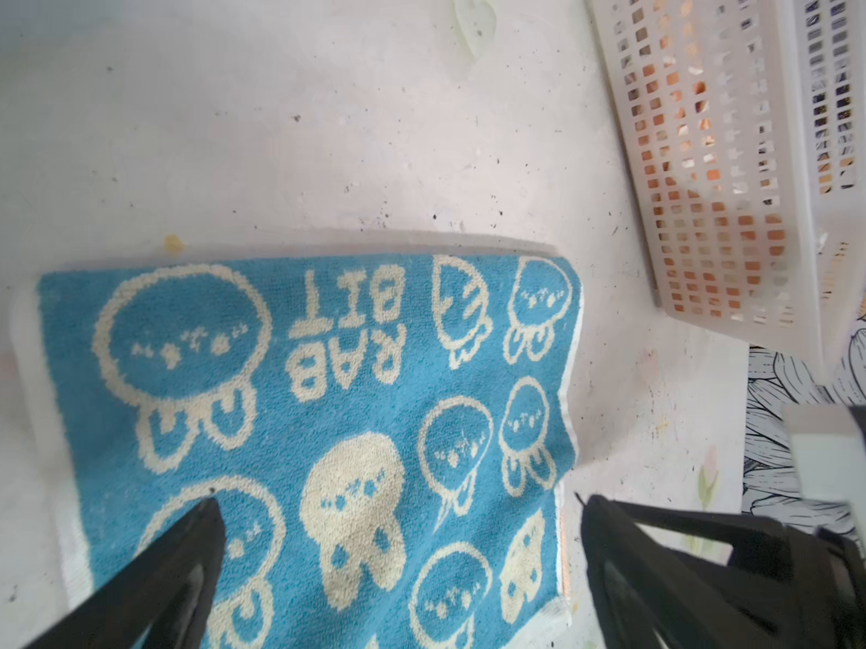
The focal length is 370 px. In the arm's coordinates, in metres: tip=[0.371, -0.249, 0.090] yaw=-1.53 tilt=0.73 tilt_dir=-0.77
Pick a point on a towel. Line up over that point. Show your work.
Towel: at (340, 393)
Spot straight below the gripper: (309, 443)
Error right in the image ≈ 0.013 m
Error up in the image ≈ 0.018 m
Image right, in the arm's axes = (cos(yaw), sin(yaw)) = (cos(-1.53), sin(-1.53)) = (0.041, -0.999)
Image up, in the arm's axes = (-sin(yaw), cos(yaw)) = (0.999, 0.041)
Move = error right * image right + error up * image up = 0.013 * (0.041, -0.999) + 0.018 * (0.999, 0.041) = (0.019, -0.012) m
Target = tip + move = (0.371, -0.249) + (0.019, -0.012) = (0.390, -0.261) m
Distance to move = sqrt(0.019^2 + (-0.012)^2) = 0.022 m
Lined up before the move (within 0.02 m)? 0.022 >= 0.02, so no
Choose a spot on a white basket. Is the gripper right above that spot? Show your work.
White basket: at (744, 82)
Spot straight below the gripper: (309, 443)
Error right in the image ≈ 0.222 m
Error up in the image ≈ 0.172 m
Image right, in the arm's axes = (cos(yaw), sin(yaw)) = (cos(-1.53), sin(-1.53)) = (0.041, -0.999)
Image up, in the arm's axes = (-sin(yaw), cos(yaw)) = (0.999, 0.041)
Move = error right * image right + error up * image up = 0.222 * (0.041, -0.999) + 0.172 * (0.999, 0.041) = (0.181, -0.215) m
Target = tip + move = (0.371, -0.249) + (0.181, -0.215) = (0.552, -0.464) m
Distance to move = sqrt(0.181^2 + (-0.215)^2) = 0.281 m
Lined up (within 0.02 m)? 0.281 >= 0.02, so no
